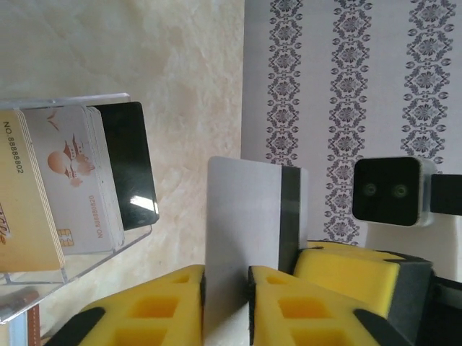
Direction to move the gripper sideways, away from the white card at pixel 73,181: right.
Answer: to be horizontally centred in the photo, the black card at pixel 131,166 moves right.
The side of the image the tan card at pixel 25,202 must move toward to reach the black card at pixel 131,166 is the right.
